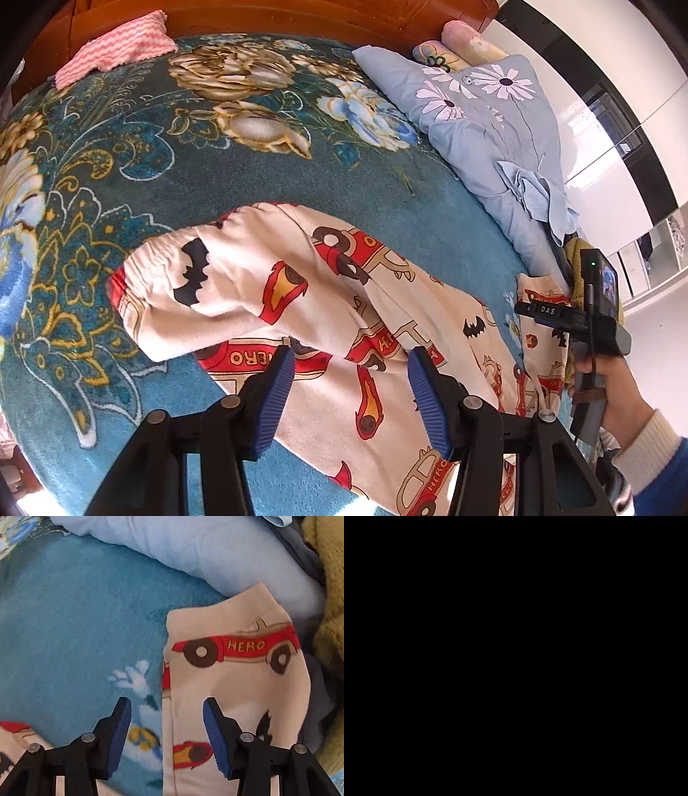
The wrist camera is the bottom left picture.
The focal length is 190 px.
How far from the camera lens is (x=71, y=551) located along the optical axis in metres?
0.18

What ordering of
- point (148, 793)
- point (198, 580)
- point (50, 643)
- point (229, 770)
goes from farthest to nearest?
1. point (198, 580)
2. point (50, 643)
3. point (148, 793)
4. point (229, 770)

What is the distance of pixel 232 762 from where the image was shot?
6.6cm

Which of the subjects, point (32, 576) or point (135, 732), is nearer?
point (135, 732)

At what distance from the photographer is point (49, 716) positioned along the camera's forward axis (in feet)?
0.41

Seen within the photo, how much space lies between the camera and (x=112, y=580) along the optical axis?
6.74 inches

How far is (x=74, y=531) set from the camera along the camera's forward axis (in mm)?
179

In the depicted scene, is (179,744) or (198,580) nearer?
(179,744)

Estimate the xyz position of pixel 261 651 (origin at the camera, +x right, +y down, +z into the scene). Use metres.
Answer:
(0.066, -0.003, 0.128)

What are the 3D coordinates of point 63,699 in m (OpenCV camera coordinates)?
(-0.088, 0.036, 0.132)

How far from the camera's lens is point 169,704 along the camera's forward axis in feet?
0.46

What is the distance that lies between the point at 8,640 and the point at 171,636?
0.543 ft

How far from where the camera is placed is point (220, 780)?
4.62 inches

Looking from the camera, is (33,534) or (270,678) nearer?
(270,678)

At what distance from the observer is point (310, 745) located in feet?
0.33

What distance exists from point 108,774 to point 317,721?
129 mm

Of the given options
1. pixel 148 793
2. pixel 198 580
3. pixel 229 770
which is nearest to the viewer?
pixel 229 770

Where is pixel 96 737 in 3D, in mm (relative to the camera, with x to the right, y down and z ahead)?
(-34, 37, 75)

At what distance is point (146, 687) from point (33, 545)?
0.841 feet

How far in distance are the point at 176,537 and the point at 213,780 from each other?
21.1 centimetres

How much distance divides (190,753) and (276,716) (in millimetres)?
67

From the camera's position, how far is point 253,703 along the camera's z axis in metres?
0.12

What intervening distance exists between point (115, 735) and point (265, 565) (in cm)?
17.8
